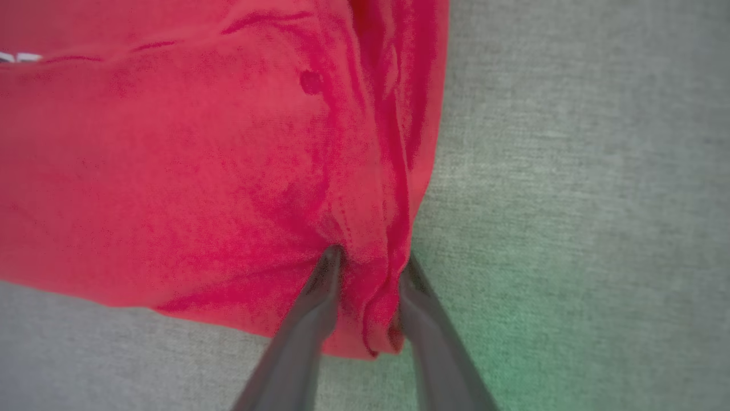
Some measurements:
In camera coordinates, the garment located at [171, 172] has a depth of 0.097 m.
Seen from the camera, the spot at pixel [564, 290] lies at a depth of 0.086 m.
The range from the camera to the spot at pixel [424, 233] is 0.091 m.
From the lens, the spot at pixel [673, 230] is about 0.082 m away.
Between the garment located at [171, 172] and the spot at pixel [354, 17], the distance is 0.080 m.
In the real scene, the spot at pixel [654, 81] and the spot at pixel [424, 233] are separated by 0.087 m, point to point.
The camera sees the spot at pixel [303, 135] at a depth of 0.089 m.
